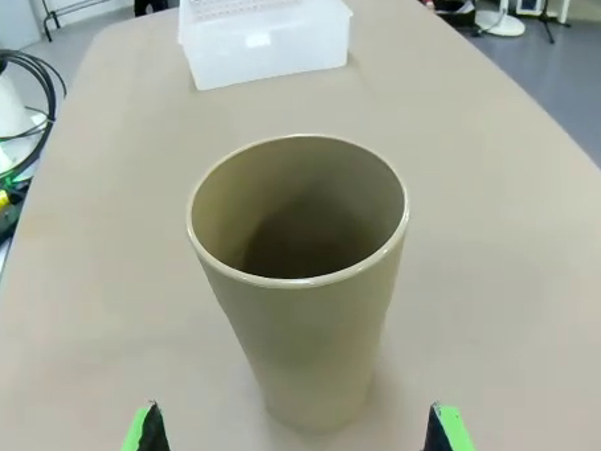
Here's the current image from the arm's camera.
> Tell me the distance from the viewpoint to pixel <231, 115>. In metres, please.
0.529 m
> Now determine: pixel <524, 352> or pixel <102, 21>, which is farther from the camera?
pixel <102, 21>
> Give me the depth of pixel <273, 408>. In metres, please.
0.267 m
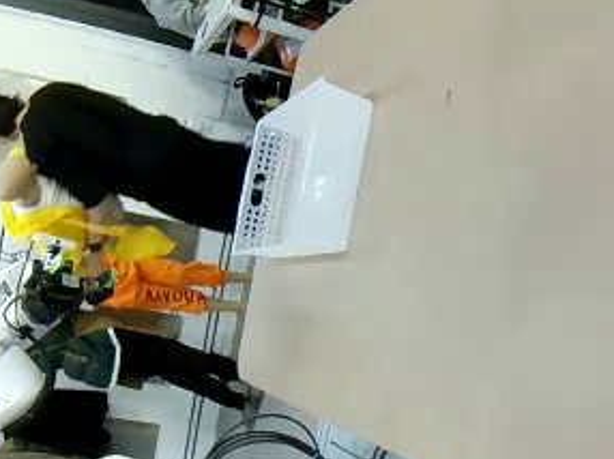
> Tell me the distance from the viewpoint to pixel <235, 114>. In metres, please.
4.536 m
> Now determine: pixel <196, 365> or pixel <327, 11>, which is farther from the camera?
pixel <196, 365>
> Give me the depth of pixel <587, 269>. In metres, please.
0.507 m
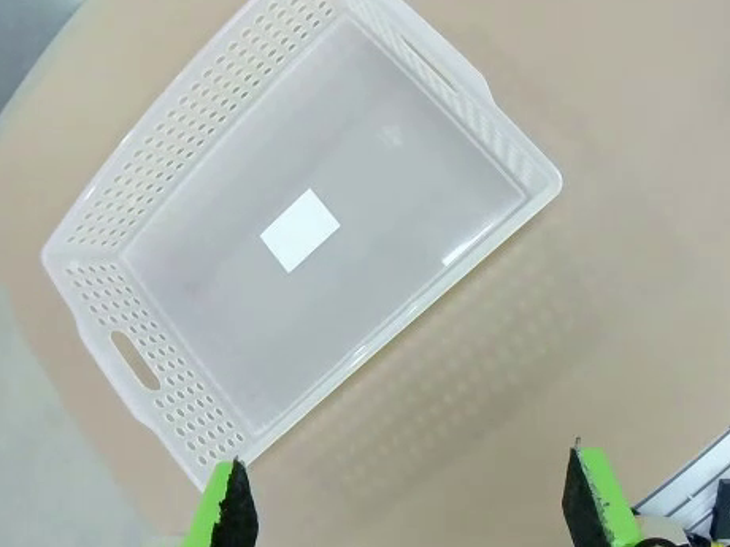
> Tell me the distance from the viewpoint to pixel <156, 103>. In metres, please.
0.343 m
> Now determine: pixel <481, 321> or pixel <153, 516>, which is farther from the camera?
pixel <153, 516>
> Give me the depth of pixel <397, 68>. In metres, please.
0.374 m
